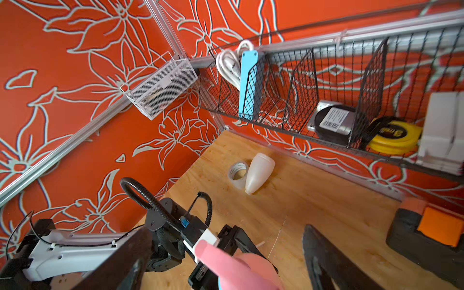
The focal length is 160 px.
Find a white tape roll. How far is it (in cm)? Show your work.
Pixel: (240, 165)
Endpoints: (235, 186), (240, 161)
Size in pixels = √((240 - 235)² + (186 - 161)²) = 25 px
True size ≈ 10.1 cm
Distance = focal length × true size / size in pixels = 160 × 10.1 / 25 = 64.6 cm
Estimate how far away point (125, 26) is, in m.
0.606
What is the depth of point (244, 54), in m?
0.398
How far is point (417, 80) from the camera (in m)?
0.265
